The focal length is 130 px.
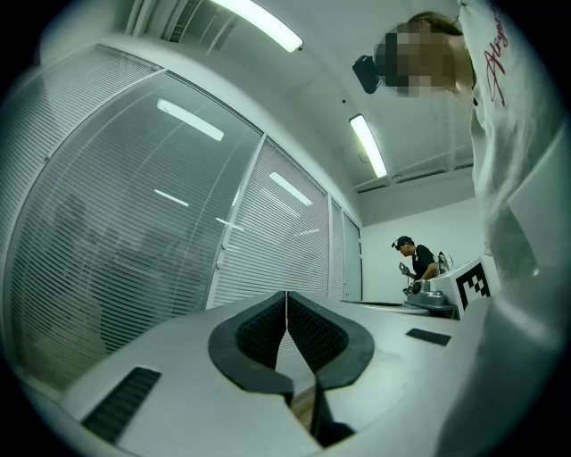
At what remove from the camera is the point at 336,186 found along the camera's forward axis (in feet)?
7.039

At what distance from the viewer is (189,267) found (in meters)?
0.565

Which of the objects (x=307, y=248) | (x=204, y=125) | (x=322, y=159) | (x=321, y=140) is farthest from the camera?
(x=321, y=140)

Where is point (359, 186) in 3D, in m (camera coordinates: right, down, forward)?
(1.745, -0.983, 2.875)

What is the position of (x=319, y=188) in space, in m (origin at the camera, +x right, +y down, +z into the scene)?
(0.456, -0.512, 1.702)

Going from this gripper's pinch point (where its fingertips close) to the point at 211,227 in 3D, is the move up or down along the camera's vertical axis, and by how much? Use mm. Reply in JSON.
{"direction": "up", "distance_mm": 56}

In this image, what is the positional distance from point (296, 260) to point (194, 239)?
754 mm

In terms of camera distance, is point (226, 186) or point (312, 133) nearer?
point (226, 186)

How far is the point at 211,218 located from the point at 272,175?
0.661m

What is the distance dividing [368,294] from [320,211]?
5.866 feet

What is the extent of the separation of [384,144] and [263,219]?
2.949 meters

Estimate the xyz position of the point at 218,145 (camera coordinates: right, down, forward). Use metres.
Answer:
(-0.467, -0.572, 0.800)

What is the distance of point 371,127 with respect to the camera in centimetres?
190.7

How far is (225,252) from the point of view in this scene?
2.242 ft

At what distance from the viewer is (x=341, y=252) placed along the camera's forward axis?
1.700 m

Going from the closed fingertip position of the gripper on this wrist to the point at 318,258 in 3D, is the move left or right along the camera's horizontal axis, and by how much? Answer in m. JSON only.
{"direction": "right", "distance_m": 0.318}

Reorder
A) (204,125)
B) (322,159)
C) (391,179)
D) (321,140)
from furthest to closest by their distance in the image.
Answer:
(391,179) > (321,140) > (322,159) > (204,125)

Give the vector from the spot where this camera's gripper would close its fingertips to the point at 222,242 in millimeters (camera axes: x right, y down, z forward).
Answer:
(-346, 26, 578)

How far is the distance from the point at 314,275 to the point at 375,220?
2341mm

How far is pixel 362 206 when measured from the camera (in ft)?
9.991

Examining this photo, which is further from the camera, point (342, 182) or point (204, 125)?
point (342, 182)

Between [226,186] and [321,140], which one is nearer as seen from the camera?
[226,186]

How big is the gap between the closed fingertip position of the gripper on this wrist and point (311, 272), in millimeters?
1147

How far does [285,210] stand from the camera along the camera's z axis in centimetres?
113.1

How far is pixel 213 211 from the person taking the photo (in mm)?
713

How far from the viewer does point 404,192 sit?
2523mm

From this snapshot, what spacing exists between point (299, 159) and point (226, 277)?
1429 mm
